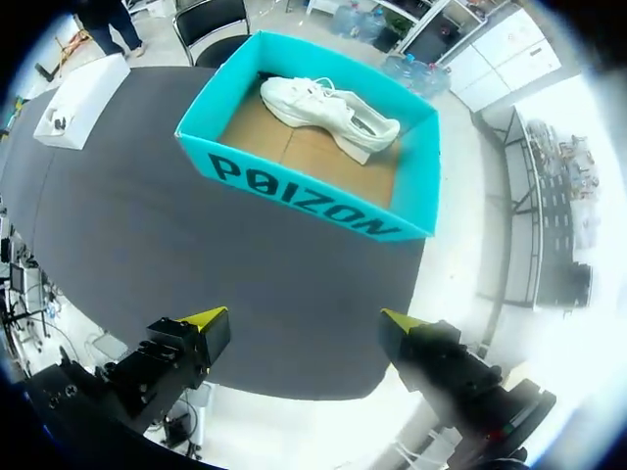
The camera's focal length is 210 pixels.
The spot at pixel column 281, row 98: less than 0.77 m from camera? Return a boolean. True
Could you check which is nearer to the camera, the spot at pixel column 332, row 188 or the spot at pixel column 418, row 296? The spot at pixel column 332, row 188.
Looking at this photo, what's the depth of the spot at pixel column 191, row 163? Around 0.352 m.
How far back from the lens is the spot at pixel column 170, row 129? Around 0.341 m.
What's the distance from my viewpoint to the spot at pixel column 353, row 162? Around 0.418 m.
Checking: how far is the spot at pixel column 363, row 126 from my camera right now? Around 0.377 m.
Estimate the true distance between the spot at pixel column 281, row 98 and the spot at pixel column 191, row 163. Around 0.220 m.
